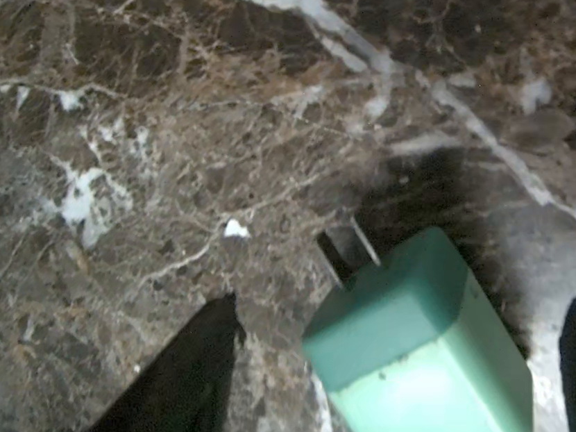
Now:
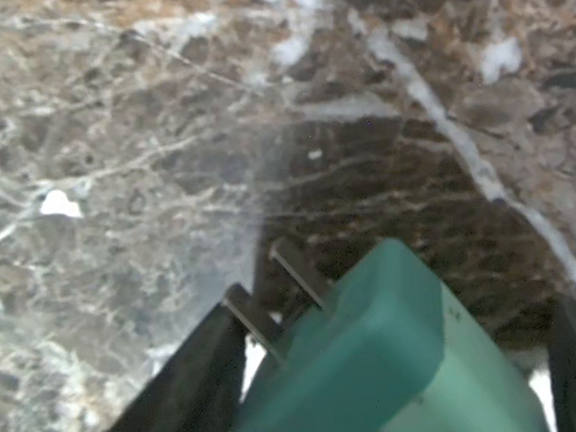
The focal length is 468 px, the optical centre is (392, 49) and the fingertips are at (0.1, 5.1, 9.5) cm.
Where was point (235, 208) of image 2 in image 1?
[352, 224]
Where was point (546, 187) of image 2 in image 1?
out of view
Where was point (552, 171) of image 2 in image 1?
out of view
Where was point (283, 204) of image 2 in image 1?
[385, 218]
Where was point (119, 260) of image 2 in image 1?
[278, 266]
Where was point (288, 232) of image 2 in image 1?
[392, 239]
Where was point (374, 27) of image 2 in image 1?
[435, 81]
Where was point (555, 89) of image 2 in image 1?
out of view
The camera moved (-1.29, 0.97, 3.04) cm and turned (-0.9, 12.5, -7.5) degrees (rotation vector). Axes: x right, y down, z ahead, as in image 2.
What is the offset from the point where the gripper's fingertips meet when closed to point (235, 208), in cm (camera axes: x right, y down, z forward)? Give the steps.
Match in image 1: (352, 224)
Lens distortion: small, but non-square pixels can throw off triangulation
Depth ≈ 9.9 cm
Right of the camera ≈ -3.3 cm
Down from the camera ≈ 3.1 cm
From the fingertips = (right, down, depth) - fingertips = (-3.3, 3.1, 9.9) - (0.1, 5.1, 9.5) = (-3.4, -2.0, 0.4) cm
Would closing now pinch that exact spot? maybe
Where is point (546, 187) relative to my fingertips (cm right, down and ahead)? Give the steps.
Match in image 1: out of view, so can't triangulate
Depth ≈ 9.3 cm
Right of the camera ≈ 3.0 cm
Down from the camera ≈ 2.5 cm
From the fingertips = (right, down, depth) - fingertips = (3.0, 2.5, 9.3) - (0.1, 5.1, 9.5) = (2.9, -2.6, -0.2) cm
Would closing now pinch that exact spot? no
